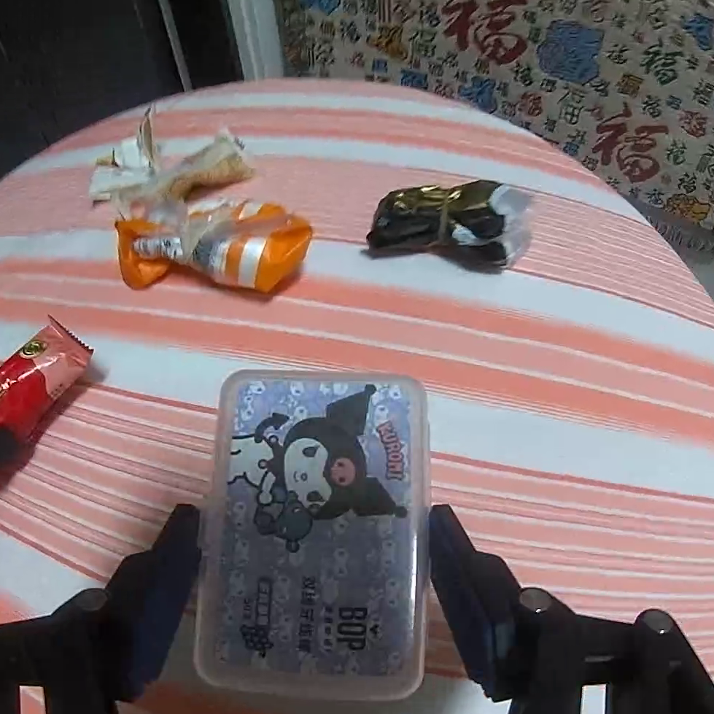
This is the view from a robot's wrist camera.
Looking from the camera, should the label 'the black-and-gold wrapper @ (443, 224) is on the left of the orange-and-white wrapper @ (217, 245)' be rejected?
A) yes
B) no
A
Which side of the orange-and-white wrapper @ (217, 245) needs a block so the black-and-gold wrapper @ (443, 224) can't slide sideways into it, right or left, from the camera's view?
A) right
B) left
A
